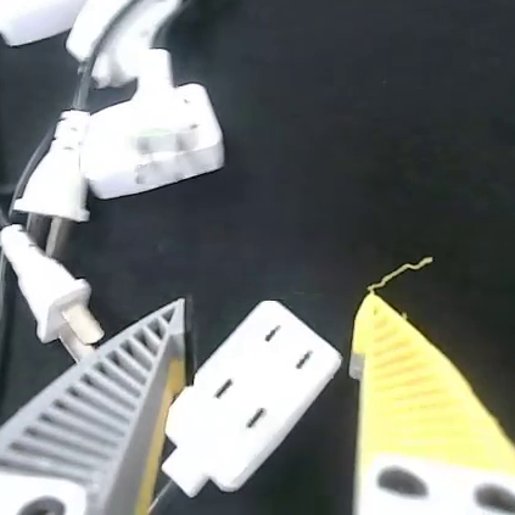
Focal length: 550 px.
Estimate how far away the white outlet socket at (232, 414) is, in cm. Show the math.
Real size ≈ 5.7 cm
Endpoints: (176, 482), (307, 325)
Apparent size = √((307 − 176)² + (482 − 325)²) = 204 px
Distance = focal length × real size ÷ apparent size = 550 × 5.7 ÷ 204 = 15.4 cm
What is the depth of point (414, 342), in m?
0.103
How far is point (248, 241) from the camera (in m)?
0.200
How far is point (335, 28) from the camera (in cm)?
24.9
